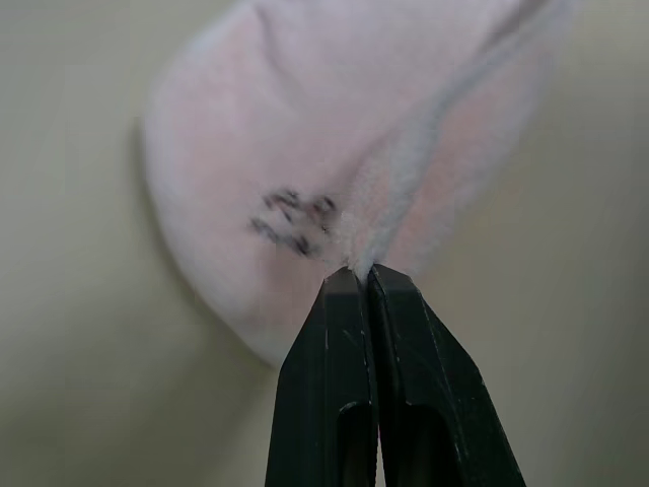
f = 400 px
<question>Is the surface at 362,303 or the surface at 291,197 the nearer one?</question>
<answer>the surface at 362,303</answer>
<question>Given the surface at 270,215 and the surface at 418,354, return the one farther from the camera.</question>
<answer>the surface at 270,215</answer>
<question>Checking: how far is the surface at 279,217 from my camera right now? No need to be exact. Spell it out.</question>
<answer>fourteen centimetres</answer>
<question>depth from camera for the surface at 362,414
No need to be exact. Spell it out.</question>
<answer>six centimetres</answer>
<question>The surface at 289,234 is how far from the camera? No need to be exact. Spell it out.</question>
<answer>fourteen centimetres</answer>
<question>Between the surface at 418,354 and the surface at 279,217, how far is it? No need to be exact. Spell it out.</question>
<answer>eight centimetres</answer>
